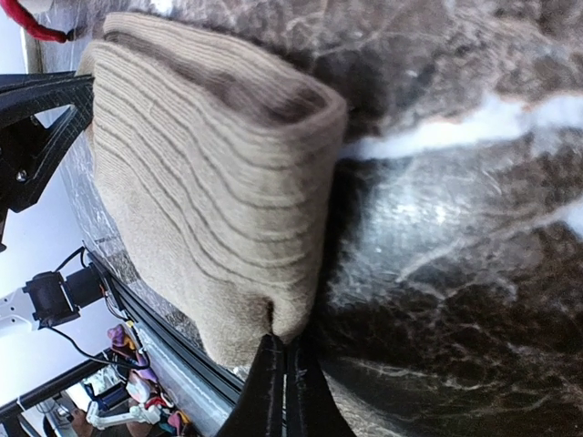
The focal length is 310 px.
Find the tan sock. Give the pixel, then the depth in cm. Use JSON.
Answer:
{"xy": [200, 181], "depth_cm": 6.8}

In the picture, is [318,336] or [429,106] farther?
[318,336]

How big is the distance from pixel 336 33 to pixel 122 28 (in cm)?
9.4

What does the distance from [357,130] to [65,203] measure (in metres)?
0.740

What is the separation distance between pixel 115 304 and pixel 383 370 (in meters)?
0.472

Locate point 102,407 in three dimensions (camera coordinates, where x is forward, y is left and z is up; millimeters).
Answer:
(637, 484, -506)

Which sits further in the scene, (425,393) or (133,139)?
(133,139)

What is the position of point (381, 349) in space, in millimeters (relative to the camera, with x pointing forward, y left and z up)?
(68, -24, -31)

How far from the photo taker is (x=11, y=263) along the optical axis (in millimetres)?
515

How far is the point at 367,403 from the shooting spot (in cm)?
8.0

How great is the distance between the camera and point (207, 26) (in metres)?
0.068

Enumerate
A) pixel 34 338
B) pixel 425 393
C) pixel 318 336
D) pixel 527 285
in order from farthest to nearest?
pixel 34 338 > pixel 318 336 > pixel 425 393 > pixel 527 285

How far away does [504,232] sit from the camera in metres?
0.039

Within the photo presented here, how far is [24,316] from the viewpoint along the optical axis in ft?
1.125

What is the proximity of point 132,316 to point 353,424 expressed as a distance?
0.383 metres

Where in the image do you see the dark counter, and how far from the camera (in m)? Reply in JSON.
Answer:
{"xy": [455, 228], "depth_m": 0.045}

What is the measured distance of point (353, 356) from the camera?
7.6 cm

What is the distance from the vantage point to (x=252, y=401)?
51 mm

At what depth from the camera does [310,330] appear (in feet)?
0.284
